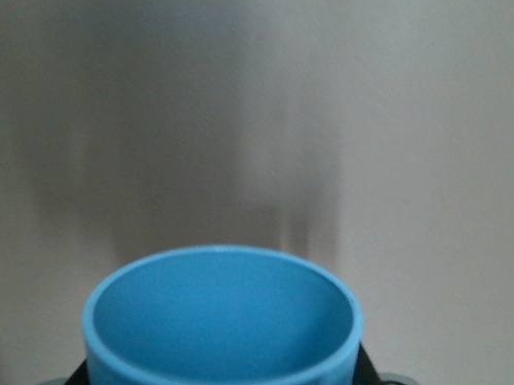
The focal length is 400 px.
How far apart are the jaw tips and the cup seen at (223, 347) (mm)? 13
